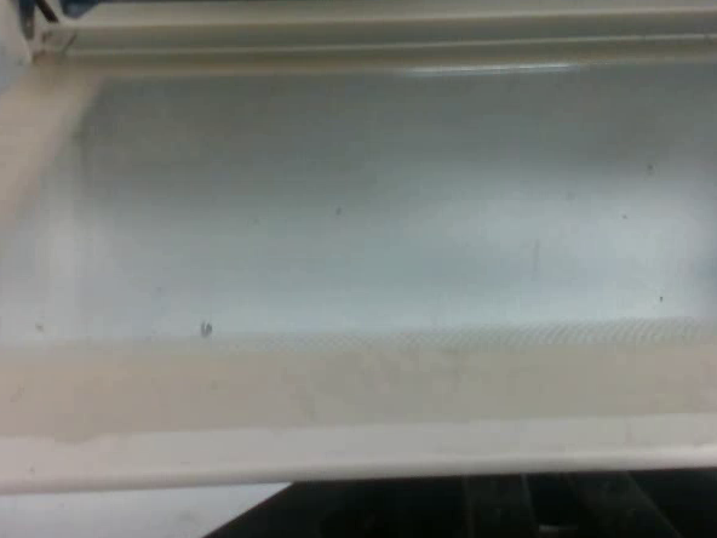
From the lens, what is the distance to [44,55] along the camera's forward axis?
34.3 centimetres

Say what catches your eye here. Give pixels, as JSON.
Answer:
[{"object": "cream handle bar", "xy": [366, 454]}]

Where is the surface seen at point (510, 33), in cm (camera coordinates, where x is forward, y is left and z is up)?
(34.1, -7.0, 10.9)

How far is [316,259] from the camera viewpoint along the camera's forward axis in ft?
1.13

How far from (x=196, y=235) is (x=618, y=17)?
216 millimetres

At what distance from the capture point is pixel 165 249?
1.134 ft

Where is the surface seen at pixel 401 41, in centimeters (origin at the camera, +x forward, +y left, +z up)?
(34.6, -2.0, 10.7)

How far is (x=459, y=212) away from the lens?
34.9 centimetres

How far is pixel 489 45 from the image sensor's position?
0.35 meters

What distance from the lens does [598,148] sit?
1.169 feet

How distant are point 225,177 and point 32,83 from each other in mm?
102

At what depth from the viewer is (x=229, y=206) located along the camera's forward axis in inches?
13.79

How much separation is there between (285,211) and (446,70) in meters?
0.11

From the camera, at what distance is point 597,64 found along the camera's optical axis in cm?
36.5

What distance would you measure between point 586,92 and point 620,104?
0.02 metres
